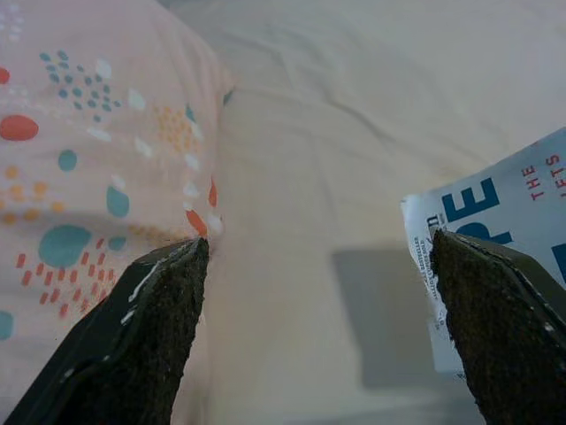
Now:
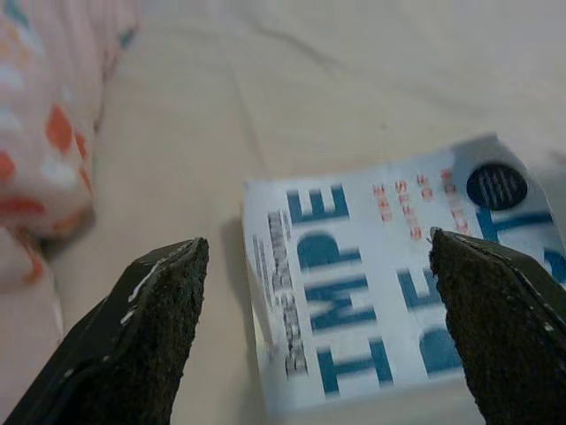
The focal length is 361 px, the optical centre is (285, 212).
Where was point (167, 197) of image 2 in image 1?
[269, 236]
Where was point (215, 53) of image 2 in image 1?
[297, 119]
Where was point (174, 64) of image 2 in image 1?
[267, 125]
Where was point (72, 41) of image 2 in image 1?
[210, 119]
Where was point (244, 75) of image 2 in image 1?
[320, 142]
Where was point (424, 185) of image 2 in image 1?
hidden
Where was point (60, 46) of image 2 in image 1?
[206, 127]
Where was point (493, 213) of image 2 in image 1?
hidden
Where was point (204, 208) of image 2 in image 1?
[295, 246]
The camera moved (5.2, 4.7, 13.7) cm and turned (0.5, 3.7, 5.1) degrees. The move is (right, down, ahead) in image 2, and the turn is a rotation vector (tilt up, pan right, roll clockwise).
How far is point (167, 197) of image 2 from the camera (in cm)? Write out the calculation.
In image 1: (269, 236)
Lens distortion: small
Corrected for the turn = (269, 236) rotated by (-0.5, -3.7, -5.1) degrees = (248, 242)
Parallax in x = 248 - 167 = 81 px
Pixels from centre = 248 - 285 = -37 px
Depth = (focal length × move right - pixels from centre × move ahead) / parallax = (361 × 5.2 - (-37) × 13.7) / 81 = (1877.2 - (-506.9)) / 81 = 2384.1 / 81 = 29.4 cm
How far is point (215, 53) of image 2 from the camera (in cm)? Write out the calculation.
In image 1: (297, 119)
Lens distortion: small
Corrected for the turn = (297, 119) rotated by (-0.5, -3.7, -5.1) degrees = (266, 123)
Parallax in y = 123 - 53 = 70 px
Pixels from centre = 123 - 212 = -89 px
Depth = (focal length × move down - pixels from centre × move ahead) / parallax = (361 × 4.7 - (-89) × 13.7) / 70 = (1696.7 - (-1219.3)) / 70 = 2916 / 70 = 41.7 cm
